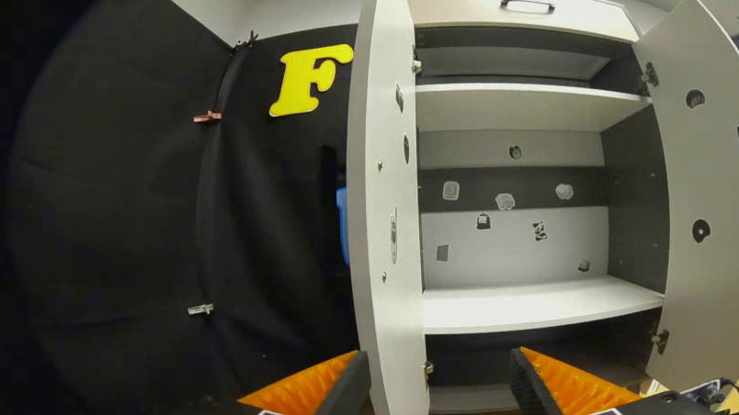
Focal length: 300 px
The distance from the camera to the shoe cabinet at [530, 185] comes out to 651mm.
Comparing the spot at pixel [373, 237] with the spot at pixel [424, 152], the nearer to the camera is the spot at pixel [373, 237].
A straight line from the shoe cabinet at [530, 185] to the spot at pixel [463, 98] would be 326mm long.
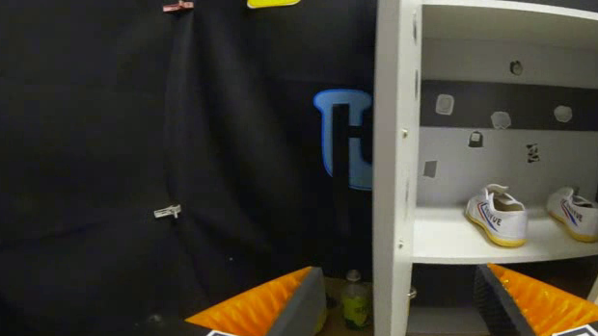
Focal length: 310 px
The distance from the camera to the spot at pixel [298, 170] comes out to 926mm.
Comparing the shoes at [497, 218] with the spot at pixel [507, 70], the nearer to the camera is the shoes at [497, 218].
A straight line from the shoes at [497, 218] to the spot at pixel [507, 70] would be 396mm long.
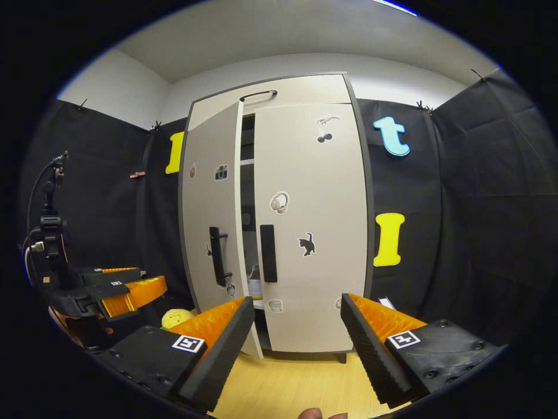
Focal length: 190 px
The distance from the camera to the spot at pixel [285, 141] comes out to 445mm.
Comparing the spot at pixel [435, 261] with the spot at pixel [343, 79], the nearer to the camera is the spot at pixel [343, 79].
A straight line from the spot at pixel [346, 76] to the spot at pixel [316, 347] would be 958mm long.
